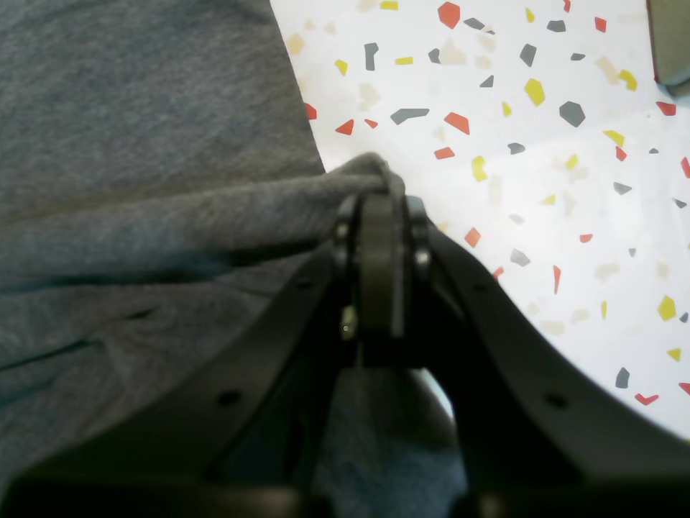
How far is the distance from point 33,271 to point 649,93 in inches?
11.63

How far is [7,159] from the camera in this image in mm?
157

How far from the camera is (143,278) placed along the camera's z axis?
0.151 meters

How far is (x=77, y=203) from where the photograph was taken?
0.509 feet

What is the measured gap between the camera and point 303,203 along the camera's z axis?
0.144 metres

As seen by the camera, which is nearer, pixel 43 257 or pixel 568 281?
pixel 43 257

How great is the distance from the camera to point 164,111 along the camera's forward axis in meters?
0.160

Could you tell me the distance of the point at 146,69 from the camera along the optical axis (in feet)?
0.532

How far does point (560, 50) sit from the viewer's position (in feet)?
0.653

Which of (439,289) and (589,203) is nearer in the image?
(439,289)

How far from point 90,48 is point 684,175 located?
0.286m

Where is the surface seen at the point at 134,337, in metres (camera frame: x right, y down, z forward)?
(-0.074, 0.028, 0.150)

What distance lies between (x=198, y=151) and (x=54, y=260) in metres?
0.061

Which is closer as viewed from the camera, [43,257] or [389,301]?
[389,301]

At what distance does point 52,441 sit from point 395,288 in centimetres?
13.3

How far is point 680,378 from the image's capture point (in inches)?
7.17

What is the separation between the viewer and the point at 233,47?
0.164m

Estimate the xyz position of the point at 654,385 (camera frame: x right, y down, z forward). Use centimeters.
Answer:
(15.7, 6.4, 18.2)

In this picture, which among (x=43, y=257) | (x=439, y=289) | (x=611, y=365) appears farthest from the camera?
(x=611, y=365)

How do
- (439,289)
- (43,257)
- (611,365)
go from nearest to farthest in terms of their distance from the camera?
1. (439,289)
2. (43,257)
3. (611,365)

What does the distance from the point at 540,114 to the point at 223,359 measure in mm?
197

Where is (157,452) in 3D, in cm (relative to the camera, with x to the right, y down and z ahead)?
(-2.3, 2.4, 5.1)

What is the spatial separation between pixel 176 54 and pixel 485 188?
145mm
